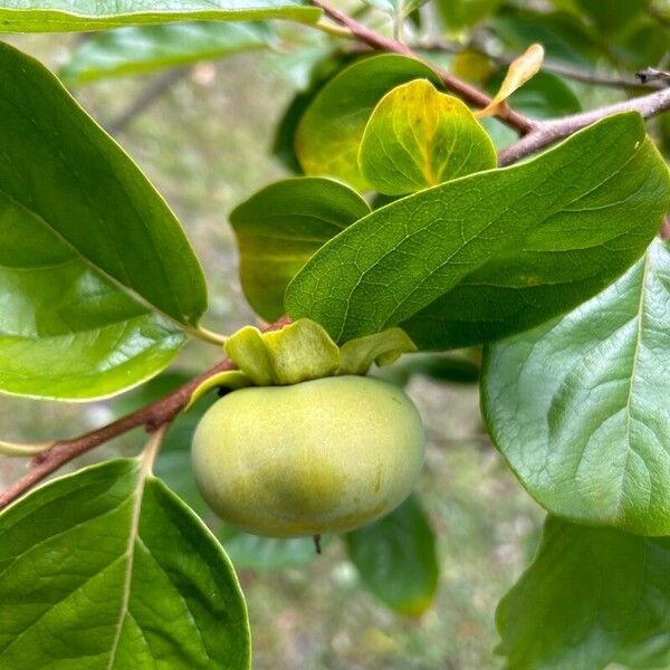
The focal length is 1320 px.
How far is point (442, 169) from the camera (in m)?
0.344
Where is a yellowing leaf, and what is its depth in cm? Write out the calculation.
Pixel: (421, 141)
Endpoints: (360, 149), (486, 133)
Apparent span = √((486 - 360)² + (149 - 133)²) = 127 px
True span ≈ 3.3 cm
Depth = focal length × true span / apparent span = 1320 × 3.3 / 127 = 34.3 cm
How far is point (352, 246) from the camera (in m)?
0.313
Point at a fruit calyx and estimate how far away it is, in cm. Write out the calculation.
Pixel: (300, 356)
Endpoints: (193, 392), (412, 343)
Apparent span = √((412 - 193)² + (392 - 343)²) = 224 px
True span ≈ 5.7 cm
Depth = focal length × true span / apparent span = 1320 × 5.7 / 224 = 33.6 cm
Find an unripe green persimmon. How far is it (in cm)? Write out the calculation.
Pixel: (308, 455)
Endpoints: (194, 470), (422, 441)
Apparent span = √((422 - 194)² + (470 - 441)²) = 230 px
True span ≈ 5.7 cm
Depth = focal length × true span / apparent span = 1320 × 5.7 / 230 = 32.7 cm
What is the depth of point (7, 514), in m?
0.335
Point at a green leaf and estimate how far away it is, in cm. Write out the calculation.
Pixel: (159, 49)
Endpoints: (65, 65), (268, 31)
Apparent span = √((268 - 65)² + (65 - 31)²) = 206 px
True span ≈ 8.2 cm
Depth = focal length × true span / apparent span = 1320 × 8.2 / 206 = 52.5 cm
